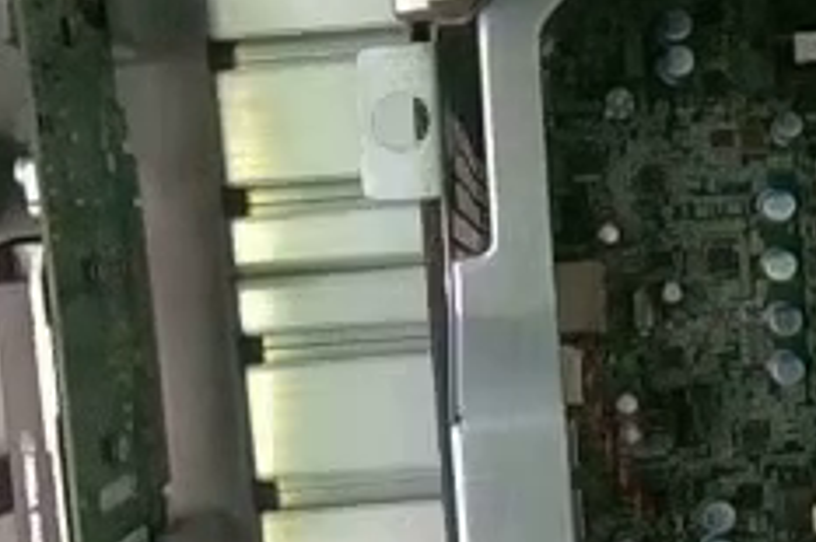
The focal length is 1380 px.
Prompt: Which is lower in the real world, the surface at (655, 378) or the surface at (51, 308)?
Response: The surface at (655, 378)

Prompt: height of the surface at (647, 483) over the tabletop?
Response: 0.7 inches

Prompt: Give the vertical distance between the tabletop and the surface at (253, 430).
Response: 0.0 inches

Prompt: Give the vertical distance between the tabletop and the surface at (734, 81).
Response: 0.7 inches

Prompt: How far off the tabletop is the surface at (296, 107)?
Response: 0.0 inches

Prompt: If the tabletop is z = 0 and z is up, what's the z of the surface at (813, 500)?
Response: 1.2 inches

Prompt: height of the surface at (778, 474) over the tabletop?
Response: 0.7 inches

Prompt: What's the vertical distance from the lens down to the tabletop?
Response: 14.6 inches

